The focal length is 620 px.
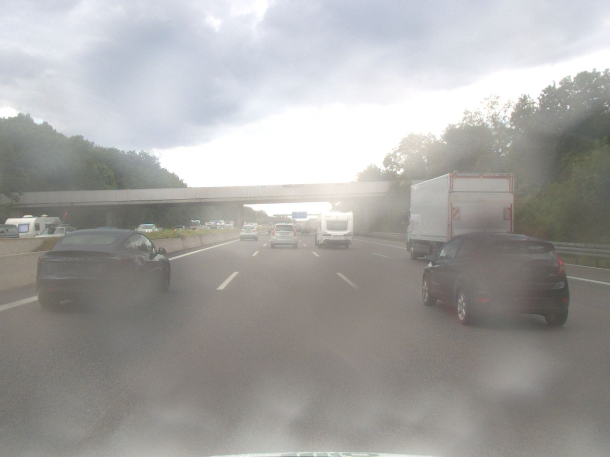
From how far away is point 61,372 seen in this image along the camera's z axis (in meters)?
6.41

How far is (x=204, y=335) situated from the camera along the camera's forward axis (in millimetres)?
8510

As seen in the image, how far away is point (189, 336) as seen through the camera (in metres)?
8.52

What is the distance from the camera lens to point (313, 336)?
337 inches

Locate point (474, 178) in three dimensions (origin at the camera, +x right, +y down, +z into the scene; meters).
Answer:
(6.24, -1.75, 22.71)

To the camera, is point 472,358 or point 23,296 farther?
point 23,296

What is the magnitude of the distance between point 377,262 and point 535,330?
57.8 ft

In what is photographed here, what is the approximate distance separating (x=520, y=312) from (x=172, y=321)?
525cm

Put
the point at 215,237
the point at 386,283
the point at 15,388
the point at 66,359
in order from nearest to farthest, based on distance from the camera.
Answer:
the point at 15,388
the point at 66,359
the point at 386,283
the point at 215,237

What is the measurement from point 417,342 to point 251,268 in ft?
47.1

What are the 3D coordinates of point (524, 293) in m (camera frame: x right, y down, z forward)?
(2.97, 0.84, 8.38)

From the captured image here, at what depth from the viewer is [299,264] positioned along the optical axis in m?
24.7

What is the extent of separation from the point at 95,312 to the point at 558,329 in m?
6.82

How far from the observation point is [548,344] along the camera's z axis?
26.8 ft

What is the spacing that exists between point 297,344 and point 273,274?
448 inches

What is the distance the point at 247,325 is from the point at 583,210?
29.9 metres

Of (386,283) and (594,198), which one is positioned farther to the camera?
(594,198)

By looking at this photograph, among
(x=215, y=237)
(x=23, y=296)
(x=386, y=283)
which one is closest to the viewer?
(x=23, y=296)

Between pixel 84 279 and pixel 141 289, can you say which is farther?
pixel 141 289

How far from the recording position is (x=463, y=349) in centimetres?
779

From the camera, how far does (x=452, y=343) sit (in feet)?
26.9

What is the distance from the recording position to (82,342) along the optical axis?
8.15 meters

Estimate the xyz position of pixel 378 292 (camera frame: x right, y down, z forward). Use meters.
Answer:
(1.70, 1.41, 14.17)
